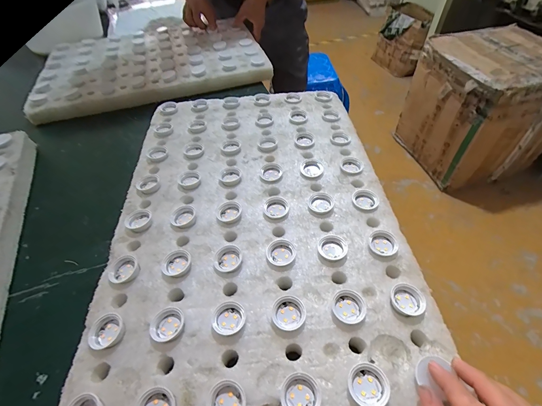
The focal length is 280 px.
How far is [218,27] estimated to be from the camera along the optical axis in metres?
0.895

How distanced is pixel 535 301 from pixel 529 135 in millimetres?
696

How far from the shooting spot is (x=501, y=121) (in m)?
1.144

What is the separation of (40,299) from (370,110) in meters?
2.173

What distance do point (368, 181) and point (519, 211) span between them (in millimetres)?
1397

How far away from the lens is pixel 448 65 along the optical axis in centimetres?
126.3

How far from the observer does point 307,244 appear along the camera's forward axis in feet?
1.152

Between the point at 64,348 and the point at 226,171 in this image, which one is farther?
the point at 226,171

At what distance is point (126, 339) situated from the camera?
0.290 meters

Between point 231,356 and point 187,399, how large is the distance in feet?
0.163

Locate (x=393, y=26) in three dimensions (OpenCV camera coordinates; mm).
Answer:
(969, -1399, 2255)

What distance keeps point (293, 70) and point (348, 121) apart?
0.601 meters

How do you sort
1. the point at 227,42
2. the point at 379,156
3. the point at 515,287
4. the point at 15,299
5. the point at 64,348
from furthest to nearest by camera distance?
1. the point at 379,156
2. the point at 515,287
3. the point at 227,42
4. the point at 15,299
5. the point at 64,348

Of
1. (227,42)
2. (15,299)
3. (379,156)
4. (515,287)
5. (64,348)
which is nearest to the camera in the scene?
(64,348)

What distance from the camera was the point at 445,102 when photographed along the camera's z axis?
4.269 feet

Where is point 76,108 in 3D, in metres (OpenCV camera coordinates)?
(-0.436, -0.211, 0.637)

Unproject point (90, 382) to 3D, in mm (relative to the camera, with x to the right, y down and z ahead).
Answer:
(-171, 170, 270)

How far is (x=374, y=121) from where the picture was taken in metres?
1.990

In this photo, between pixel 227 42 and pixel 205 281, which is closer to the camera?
pixel 205 281

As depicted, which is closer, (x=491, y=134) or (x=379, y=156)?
(x=491, y=134)

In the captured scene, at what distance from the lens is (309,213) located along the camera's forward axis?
38.2cm

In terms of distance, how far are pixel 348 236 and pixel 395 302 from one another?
9.1 cm

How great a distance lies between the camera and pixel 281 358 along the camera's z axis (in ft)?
0.890
